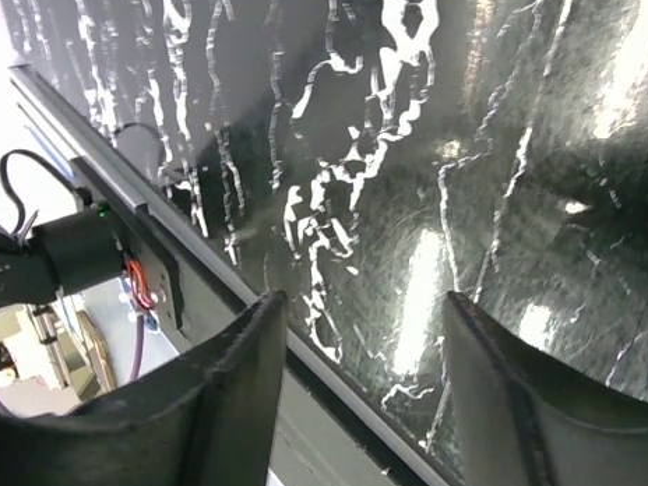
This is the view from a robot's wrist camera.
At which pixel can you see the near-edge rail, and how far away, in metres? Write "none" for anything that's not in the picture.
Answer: (x=197, y=298), 0.401 m
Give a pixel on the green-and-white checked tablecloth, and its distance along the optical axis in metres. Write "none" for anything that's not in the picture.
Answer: none
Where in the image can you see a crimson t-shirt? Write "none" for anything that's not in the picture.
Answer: none
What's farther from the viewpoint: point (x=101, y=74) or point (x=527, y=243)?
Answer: point (x=101, y=74)
